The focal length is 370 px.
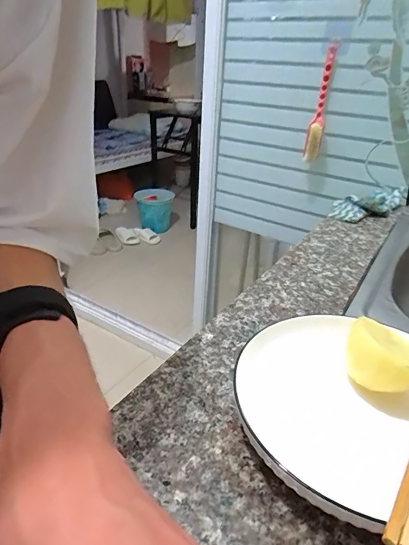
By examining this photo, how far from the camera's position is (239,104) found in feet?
2.955

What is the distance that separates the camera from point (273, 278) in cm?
46.4

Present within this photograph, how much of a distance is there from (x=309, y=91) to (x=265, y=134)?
137mm

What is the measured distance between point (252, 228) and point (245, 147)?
0.214 m

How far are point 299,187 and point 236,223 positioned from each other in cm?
21.5

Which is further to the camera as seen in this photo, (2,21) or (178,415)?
(178,415)

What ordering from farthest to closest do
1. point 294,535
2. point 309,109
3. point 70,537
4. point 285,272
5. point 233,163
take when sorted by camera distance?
point 233,163
point 309,109
point 285,272
point 294,535
point 70,537

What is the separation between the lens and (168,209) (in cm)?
249.2

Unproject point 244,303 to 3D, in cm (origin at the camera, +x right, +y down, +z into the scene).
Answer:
(4.4, 3.5, 41.4)

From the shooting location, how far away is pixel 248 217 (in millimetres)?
1014

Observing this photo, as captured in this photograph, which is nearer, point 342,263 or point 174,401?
point 174,401

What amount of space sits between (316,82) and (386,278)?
0.502 m

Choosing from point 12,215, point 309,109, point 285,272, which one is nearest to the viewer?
point 12,215

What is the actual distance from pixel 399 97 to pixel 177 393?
68.5 centimetres

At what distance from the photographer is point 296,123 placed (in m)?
0.825

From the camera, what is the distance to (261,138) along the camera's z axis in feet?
2.965

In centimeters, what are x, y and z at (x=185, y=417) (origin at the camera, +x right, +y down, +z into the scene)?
(-1.4, 10.9, 27.5)

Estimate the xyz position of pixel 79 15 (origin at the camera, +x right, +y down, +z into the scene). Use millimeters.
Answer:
(-81, -166, 245)

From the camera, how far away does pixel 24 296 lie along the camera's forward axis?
232mm

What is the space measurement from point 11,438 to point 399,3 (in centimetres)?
83.6

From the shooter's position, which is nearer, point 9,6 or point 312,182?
point 9,6

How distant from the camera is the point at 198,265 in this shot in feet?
3.799

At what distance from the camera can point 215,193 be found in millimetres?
1025
